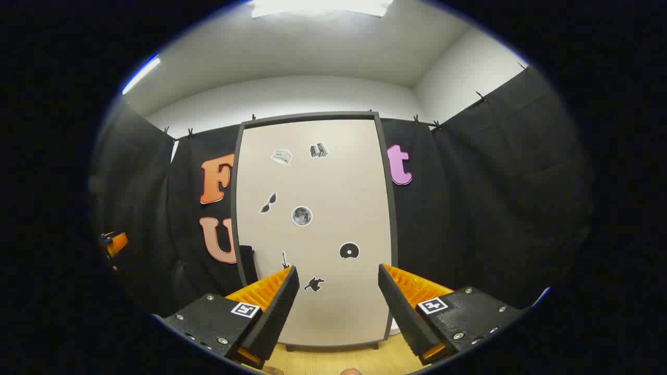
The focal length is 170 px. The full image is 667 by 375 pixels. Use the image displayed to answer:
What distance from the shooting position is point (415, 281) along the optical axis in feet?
0.32

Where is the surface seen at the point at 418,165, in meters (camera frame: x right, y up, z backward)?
(0.575, 0.193, -1.014)

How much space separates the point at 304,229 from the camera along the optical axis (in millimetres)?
349

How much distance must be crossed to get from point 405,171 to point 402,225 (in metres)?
0.39

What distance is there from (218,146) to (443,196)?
63.18 inches

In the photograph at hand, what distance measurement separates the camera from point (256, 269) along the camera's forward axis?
0.32 meters

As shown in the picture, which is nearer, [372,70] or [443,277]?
[443,277]

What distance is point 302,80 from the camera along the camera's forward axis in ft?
5.48

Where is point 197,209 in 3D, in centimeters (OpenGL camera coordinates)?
(-86.5, -13.4, -78.3)

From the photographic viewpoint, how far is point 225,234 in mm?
778

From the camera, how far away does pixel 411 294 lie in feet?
0.27

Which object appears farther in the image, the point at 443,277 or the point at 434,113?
the point at 434,113

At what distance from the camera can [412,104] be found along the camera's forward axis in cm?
187.7

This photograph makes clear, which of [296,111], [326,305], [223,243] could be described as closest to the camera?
[326,305]

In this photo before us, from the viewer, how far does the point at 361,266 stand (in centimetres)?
33.6

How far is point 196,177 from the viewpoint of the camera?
0.82m

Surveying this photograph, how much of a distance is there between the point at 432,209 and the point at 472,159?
46.6 cm

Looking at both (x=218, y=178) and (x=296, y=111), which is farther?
(x=296, y=111)

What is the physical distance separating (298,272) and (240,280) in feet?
2.44

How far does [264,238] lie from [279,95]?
193.5 centimetres

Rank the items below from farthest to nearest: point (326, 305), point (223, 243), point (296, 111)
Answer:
point (296, 111), point (223, 243), point (326, 305)

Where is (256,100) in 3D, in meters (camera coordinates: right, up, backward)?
(-0.903, 1.201, -1.515)

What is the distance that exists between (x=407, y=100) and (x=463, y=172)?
168.7cm
